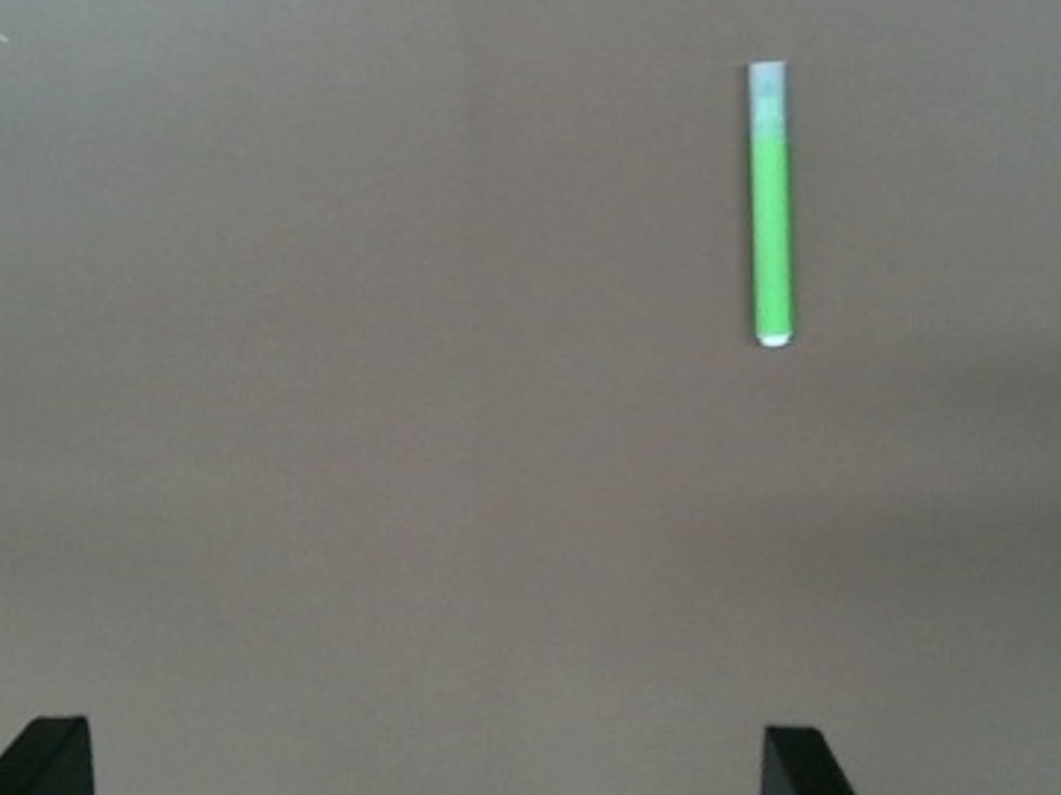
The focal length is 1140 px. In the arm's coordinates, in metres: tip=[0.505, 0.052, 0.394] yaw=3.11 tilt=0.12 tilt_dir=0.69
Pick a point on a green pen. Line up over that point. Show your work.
Green pen: pixel (772, 200)
Where the gripper would land: (557, 300)
Gap right in the picture ≈ 0.102 m
Gap up in the picture ≈ 0.048 m
Picture right, in the arm's axes = (cos(yaw), sin(yaw)) = (cos(3.11), sin(3.11)) = (-1.000, 0.032)
Picture up, in the arm's axes = (-sin(yaw), cos(yaw)) = (-0.032, -1.000)
Move = gap right × picture right + gap up × picture up = 0.102 × (-1.000, 0.032) + 0.048 × (-0.032, -1.000) = (-0.104, -0.045) m
Goal = tip + move = (0.505, 0.052) + (-0.104, -0.045) = (0.401, 0.007) m
Distance to move = √((-0.104)² + (-0.045)²) = 0.113 m
Lined up to begin with (within 0.02 m)? 0.113 ≥ 0.02, so no
